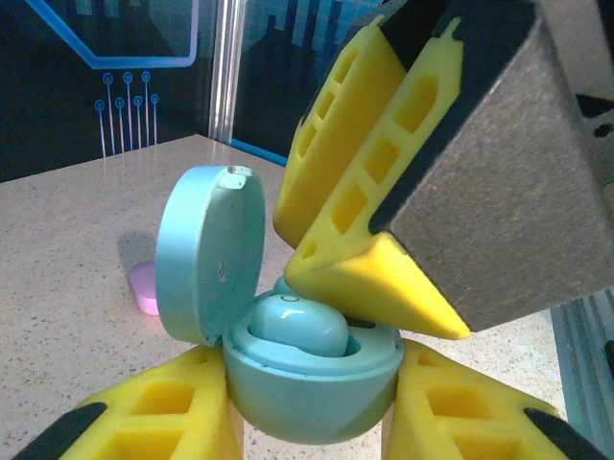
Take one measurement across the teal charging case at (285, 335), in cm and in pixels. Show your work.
True size ≈ 5.6 cm
Edges: (167, 205), (369, 428)
Apparent size = √((369 − 167)² + (428 − 205)²) = 301 px
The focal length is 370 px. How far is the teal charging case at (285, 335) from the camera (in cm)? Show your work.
Depth = focal length × true size ÷ apparent size = 370 × 5.6 ÷ 301 = 6.9 cm
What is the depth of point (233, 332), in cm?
7.7
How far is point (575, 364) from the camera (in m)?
0.418
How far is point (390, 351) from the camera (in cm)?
7.3
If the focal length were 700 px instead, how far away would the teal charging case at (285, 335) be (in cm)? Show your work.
Depth = focal length × true size ÷ apparent size = 700 × 5.6 ÷ 301 = 13.0 cm
